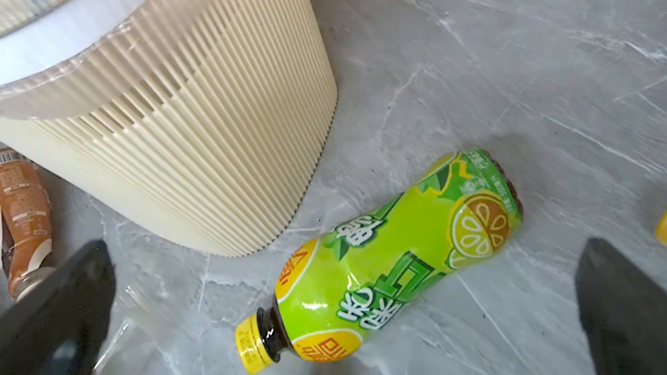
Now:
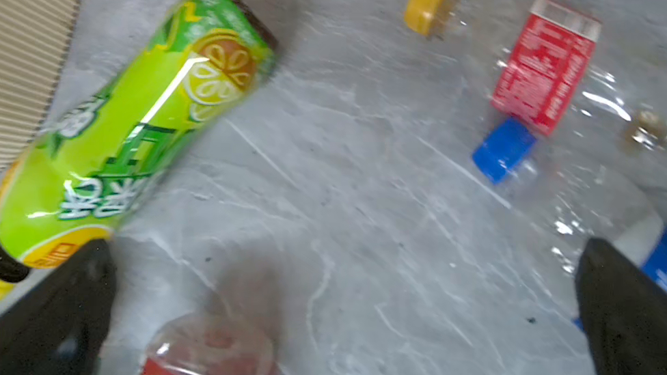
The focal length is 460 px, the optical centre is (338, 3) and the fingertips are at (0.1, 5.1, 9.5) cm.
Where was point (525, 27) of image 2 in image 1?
out of view
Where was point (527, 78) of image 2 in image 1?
out of view
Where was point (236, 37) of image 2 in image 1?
[500, 202]
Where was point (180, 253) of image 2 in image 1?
out of view
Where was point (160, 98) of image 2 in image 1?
[430, 235]
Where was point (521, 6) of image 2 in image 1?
out of view
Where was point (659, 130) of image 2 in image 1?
out of view
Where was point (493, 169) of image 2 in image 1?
out of view
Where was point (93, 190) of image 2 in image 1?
[366, 299]
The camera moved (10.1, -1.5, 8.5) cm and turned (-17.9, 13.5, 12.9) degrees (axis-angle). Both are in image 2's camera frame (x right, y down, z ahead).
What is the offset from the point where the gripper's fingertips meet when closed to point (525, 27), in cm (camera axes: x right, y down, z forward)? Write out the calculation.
Match in image 1: out of view, so can't triangulate
Estimated depth: about 22.4 cm
Right of the camera = (x - centre x) * depth / focal length = (525 - 338) * 22.4 / 460 = 9.1 cm
Down from the camera = (y - centre y) * depth / focal length = (27 - 3) * 22.4 / 460 = 1.2 cm
From the fingertips = (right, down, depth) - fingertips = (9.1, 1.2, 22.4) - (0.1, 5.1, 9.5) = (9.0, -3.9, 12.9) cm
Would closing now pinch that exact spot? no
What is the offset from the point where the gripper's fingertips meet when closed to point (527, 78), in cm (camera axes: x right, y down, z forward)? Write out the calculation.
Match in image 1: out of view, so can't triangulate
Estimated depth: about 22.0 cm
Right of the camera: about 9.0 cm
Down from the camera: about 3.3 cm
From the fingertips = (right, down, depth) - fingertips = (9.0, 3.3, 22.0) - (0.1, 5.1, 9.5) = (8.9, -1.8, 12.5) cm
Would closing now pinch that exact spot? no
